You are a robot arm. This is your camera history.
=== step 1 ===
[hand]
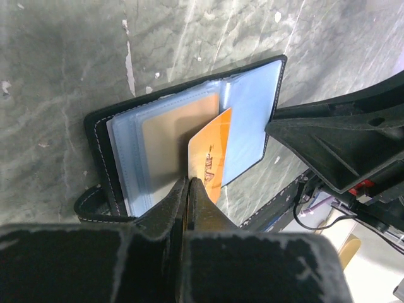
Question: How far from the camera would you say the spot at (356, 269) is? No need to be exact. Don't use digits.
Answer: nine hundred forty-two millimetres

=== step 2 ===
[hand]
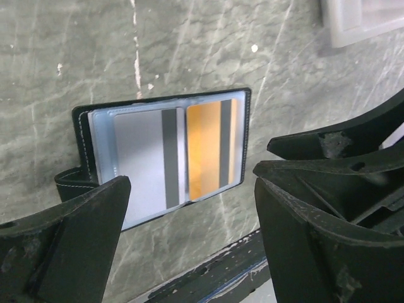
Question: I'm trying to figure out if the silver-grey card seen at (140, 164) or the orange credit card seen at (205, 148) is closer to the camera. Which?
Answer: the silver-grey card

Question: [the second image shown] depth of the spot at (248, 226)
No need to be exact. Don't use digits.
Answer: three hundred eighteen millimetres

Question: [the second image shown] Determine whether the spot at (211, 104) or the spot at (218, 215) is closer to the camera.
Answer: the spot at (211, 104)

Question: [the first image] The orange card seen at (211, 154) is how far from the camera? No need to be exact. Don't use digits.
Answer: one hundred sixty-six millimetres

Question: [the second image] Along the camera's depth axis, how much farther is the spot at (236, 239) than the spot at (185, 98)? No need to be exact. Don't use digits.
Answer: one hundred twelve millimetres

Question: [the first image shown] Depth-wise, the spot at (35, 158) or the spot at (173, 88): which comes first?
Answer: the spot at (35, 158)

